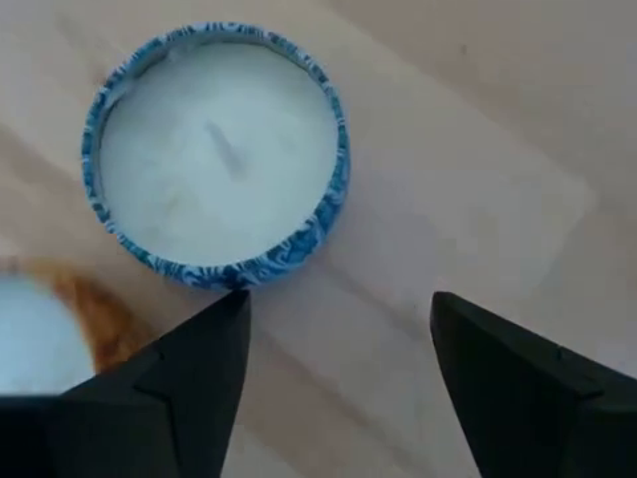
### What is the forward (approach-axis) distance from the jaw tips to the blue-patterned candle holder @ (214,152)?
0.7 centimetres.

### In the tool frame, what's the up-or-down component of the offset to the blue-patterned candle holder @ (214,152) from the tool axis?
Up: 3.9 centimetres.

### Is the blue-patterned candle holder @ (214,152) sitting left or right of the fingertips?
Left.

